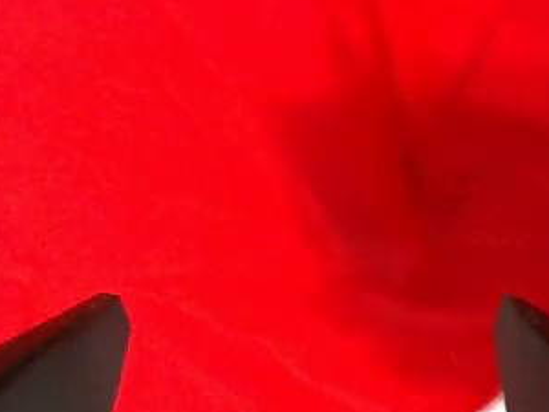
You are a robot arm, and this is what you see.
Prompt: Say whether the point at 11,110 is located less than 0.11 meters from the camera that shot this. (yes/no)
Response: no

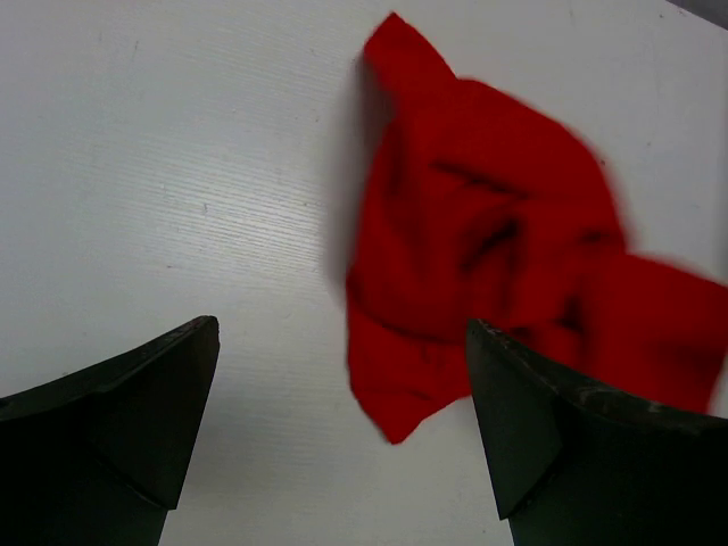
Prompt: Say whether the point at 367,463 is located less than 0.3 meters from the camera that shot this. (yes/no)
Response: no

